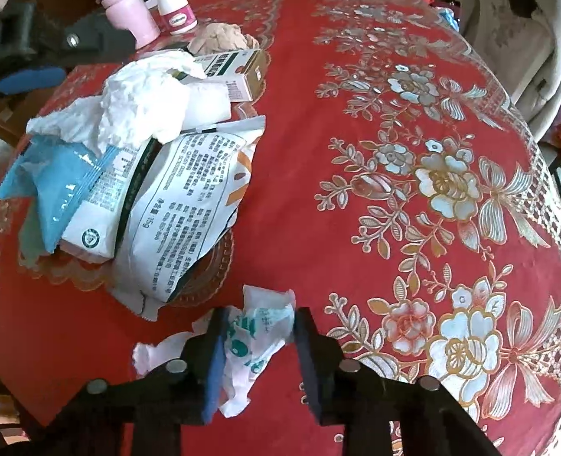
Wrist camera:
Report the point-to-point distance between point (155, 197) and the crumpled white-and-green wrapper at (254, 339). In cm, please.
approx. 8.4 cm
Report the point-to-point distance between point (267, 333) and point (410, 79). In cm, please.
approx. 23.0 cm
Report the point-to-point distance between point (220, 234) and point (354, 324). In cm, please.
approx. 7.7 cm
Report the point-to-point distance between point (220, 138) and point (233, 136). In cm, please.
approx. 0.8 cm
